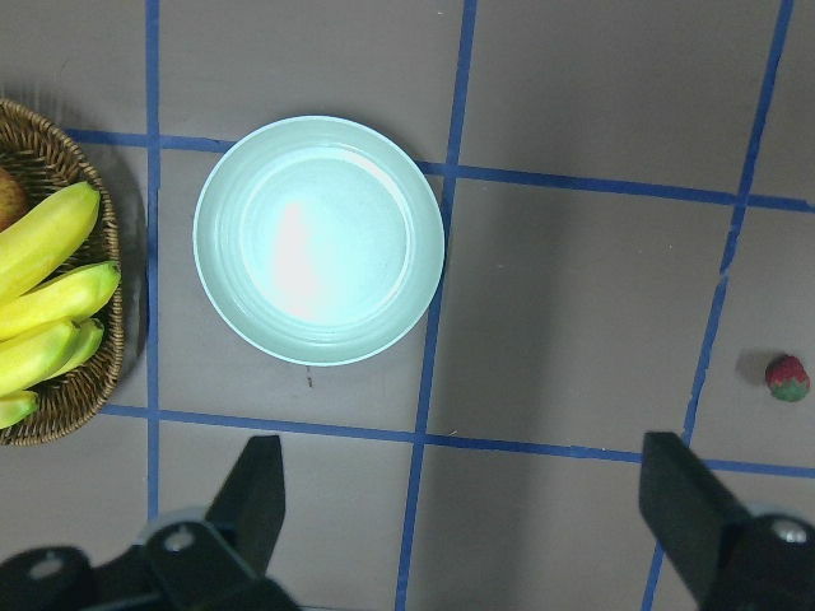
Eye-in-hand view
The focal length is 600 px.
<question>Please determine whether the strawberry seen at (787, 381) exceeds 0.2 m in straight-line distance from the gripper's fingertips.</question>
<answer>Yes</answer>
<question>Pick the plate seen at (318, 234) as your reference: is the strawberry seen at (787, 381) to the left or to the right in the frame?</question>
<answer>Right</answer>
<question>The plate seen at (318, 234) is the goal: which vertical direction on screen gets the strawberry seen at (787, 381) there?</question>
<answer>Up</answer>
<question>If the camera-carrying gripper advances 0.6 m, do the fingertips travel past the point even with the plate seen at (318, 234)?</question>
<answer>Yes</answer>
